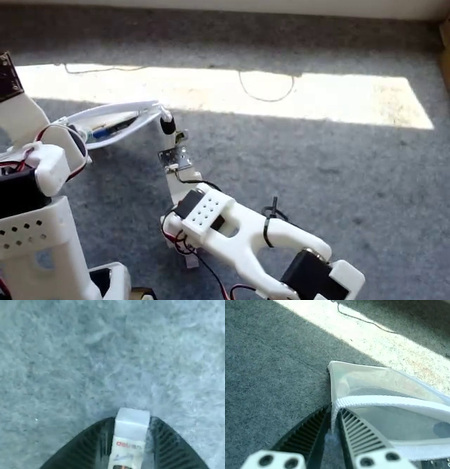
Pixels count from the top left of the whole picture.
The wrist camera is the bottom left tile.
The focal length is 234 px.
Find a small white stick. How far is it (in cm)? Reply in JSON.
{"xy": [130, 447], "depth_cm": 10.9}
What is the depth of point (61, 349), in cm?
11.4
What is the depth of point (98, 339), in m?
0.111
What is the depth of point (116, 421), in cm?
10.6
